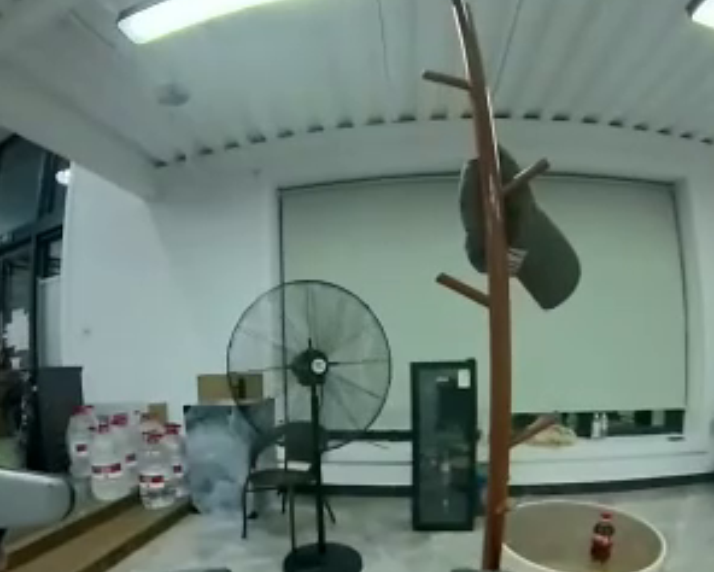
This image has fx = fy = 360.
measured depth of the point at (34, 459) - 2.0 m
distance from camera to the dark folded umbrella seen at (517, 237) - 0.6 m
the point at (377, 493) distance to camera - 2.5 m
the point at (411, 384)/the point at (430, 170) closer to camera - The point at (411, 384)
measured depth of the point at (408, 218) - 3.1 m
